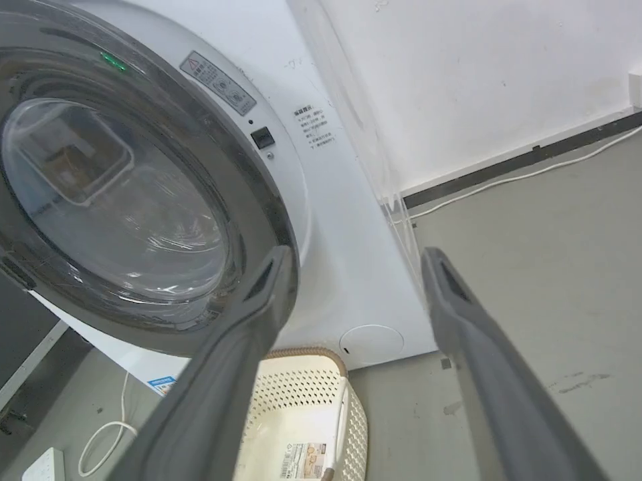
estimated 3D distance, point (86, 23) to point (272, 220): 23.5 centimeters.
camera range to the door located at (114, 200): 49.2 centimeters.
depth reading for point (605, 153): 79.0 centimeters.
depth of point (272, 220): 36.4 centimeters.
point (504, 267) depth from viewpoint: 68.3 centimeters.
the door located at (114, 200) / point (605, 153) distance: 110.2 centimeters.
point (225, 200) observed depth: 36.3 centimeters.
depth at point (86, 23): 28.2 centimeters.
